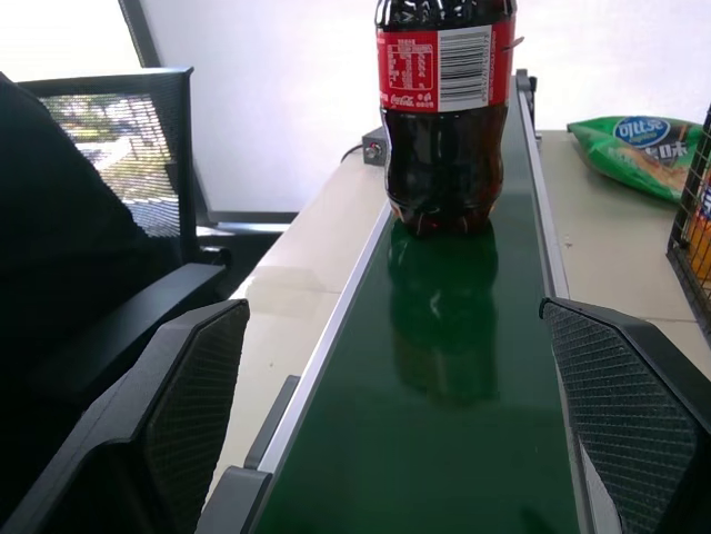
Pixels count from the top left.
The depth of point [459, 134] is one hundred eighty-six millimetres.
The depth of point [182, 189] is seven hundred fifty-three millimetres.
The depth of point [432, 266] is one hundred ninety-eight millimetres.
